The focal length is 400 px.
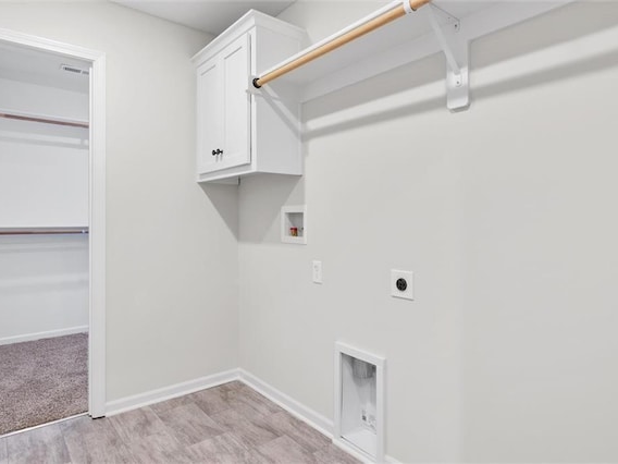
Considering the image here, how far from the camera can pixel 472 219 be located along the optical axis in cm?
151

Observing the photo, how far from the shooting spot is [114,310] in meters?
2.50

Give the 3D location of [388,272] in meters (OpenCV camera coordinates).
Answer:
(0.37, 0.19, 1.84)

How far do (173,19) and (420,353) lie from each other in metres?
2.53

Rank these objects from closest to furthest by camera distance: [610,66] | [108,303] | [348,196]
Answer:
1. [610,66]
2. [348,196]
3. [108,303]

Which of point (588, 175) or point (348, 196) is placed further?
point (348, 196)

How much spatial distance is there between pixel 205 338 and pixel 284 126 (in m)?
1.57

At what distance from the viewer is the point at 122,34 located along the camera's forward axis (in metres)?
2.50

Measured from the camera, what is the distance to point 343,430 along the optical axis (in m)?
2.07

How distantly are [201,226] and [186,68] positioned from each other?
107 centimetres

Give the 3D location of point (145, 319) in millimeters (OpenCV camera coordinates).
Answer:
(-1048, 562, 2613)

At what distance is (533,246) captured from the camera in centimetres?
133

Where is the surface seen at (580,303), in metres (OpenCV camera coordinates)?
(0.85, 0.22, 1.23)

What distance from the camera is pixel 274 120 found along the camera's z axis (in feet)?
7.29

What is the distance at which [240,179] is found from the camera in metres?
2.90

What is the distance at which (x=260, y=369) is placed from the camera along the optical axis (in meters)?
2.75

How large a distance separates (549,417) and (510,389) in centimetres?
14

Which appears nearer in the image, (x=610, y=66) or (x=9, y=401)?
(x=610, y=66)

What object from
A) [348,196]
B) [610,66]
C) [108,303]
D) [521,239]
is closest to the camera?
[610,66]

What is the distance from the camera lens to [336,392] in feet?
6.84

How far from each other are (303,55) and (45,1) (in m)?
1.58

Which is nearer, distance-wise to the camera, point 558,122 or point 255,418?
point 558,122

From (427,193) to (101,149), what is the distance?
6.28 feet
